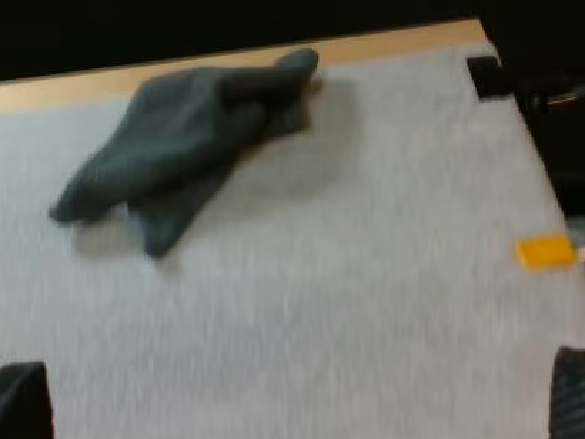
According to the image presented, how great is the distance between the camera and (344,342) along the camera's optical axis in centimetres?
52.7

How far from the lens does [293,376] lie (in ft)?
1.675

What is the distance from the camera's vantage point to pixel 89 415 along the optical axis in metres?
0.506

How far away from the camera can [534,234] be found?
0.580 metres

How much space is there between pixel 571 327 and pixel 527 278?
45mm

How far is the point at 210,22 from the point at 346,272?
2.699 ft

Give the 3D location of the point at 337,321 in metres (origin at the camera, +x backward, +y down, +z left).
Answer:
(-0.541, 0.063, -0.028)

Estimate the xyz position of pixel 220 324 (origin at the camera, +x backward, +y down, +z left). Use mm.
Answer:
(-550, 67, 46)

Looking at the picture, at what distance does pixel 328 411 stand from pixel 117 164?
9.87 inches

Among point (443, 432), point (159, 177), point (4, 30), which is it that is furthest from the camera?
point (4, 30)

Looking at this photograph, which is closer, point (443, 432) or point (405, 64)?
point (443, 432)

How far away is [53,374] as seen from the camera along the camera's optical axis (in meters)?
0.534

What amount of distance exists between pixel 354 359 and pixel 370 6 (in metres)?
0.844

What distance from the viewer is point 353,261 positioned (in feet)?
1.901

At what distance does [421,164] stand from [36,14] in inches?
36.85

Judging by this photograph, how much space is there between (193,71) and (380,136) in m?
0.154

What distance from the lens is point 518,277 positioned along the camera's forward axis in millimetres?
552

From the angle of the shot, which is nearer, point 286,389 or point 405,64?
point 286,389

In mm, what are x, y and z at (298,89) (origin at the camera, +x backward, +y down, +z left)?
(-717, -108, -5)

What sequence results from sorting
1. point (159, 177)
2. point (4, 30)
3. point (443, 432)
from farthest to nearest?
1. point (4, 30)
2. point (159, 177)
3. point (443, 432)

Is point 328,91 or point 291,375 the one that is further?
point 328,91

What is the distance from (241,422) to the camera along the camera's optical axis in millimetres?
489

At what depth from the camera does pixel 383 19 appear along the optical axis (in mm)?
1256
